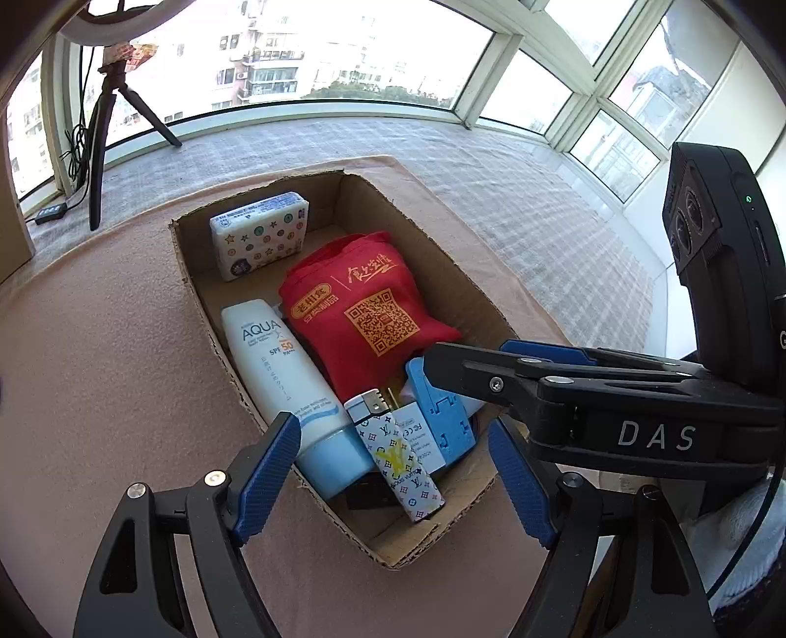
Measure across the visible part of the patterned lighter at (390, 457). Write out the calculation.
Actual size ≈ 2.2 cm
Opposite edges: (376, 466), (411, 445)
Apparent size = √((411 - 376)² + (466 - 445)²) = 41 px
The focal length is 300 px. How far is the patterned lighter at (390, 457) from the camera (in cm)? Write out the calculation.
Distance from the camera = focal length × actual size / apparent size = 300 × 2.2 / 41 = 16.1 cm
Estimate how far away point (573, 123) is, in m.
0.929
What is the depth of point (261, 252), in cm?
21.2
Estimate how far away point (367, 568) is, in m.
0.153
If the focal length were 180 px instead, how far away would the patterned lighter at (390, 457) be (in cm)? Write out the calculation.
Distance from the camera = focal length × actual size / apparent size = 180 × 2.2 / 41 = 9.7 cm
